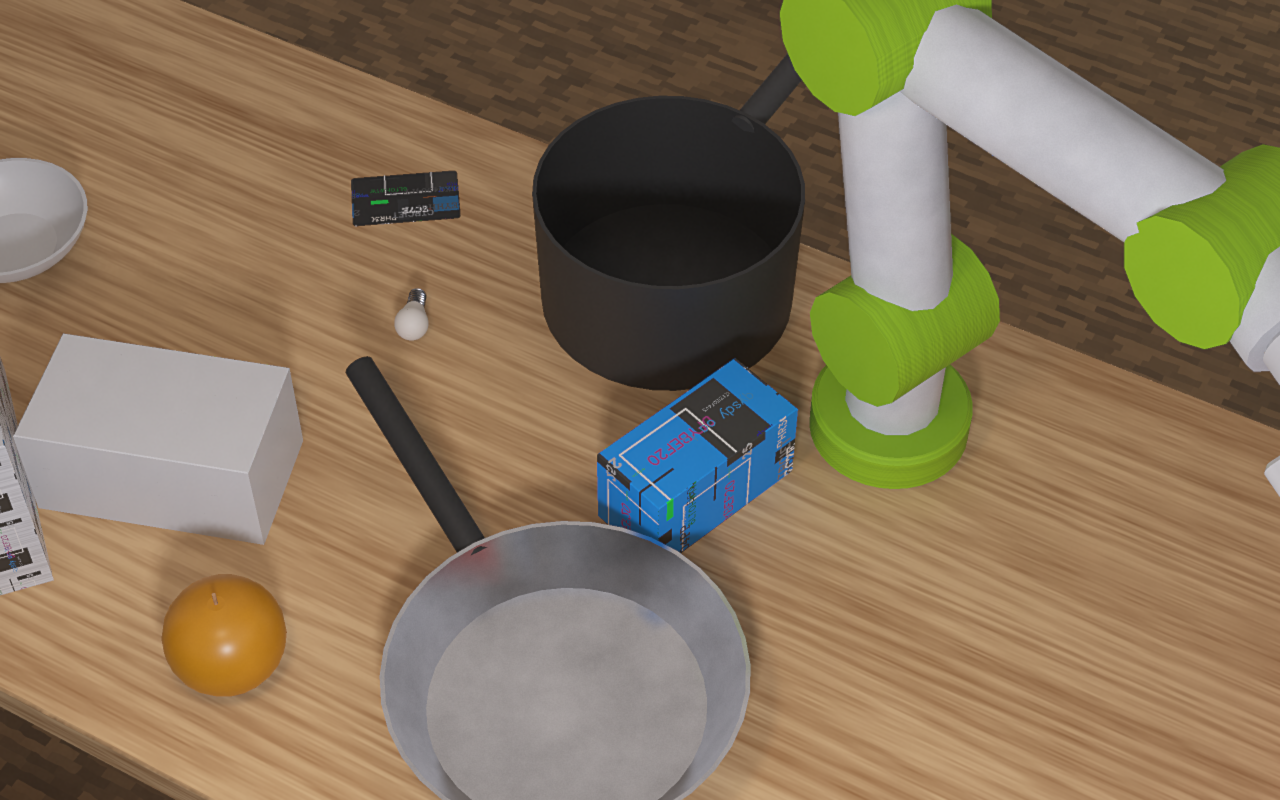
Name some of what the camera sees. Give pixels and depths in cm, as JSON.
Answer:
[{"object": "pot", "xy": [670, 228], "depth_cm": 170.2}, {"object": "pan", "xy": [554, 653], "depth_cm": 144.9}]

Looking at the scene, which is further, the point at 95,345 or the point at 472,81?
the point at 472,81

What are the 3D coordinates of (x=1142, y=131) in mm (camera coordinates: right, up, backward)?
(299, 160, -1279)

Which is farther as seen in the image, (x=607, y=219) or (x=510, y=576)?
(x=607, y=219)

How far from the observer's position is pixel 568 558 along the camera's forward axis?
1.48 meters

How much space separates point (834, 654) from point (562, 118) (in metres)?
1.62

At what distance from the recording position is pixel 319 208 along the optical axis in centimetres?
172.1

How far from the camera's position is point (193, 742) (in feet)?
4.62

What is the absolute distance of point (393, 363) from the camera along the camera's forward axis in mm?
1617

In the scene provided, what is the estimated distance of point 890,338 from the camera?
1.43 metres

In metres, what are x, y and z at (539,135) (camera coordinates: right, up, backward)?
(-0.137, 0.361, -2.939)

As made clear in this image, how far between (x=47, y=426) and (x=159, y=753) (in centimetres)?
24.1

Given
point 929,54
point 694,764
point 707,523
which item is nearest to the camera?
point 929,54

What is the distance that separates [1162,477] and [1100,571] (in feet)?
0.33

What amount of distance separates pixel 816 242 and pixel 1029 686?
1430 millimetres

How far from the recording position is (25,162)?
1.70 metres

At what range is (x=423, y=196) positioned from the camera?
1.73m

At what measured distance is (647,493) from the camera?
145.0 centimetres
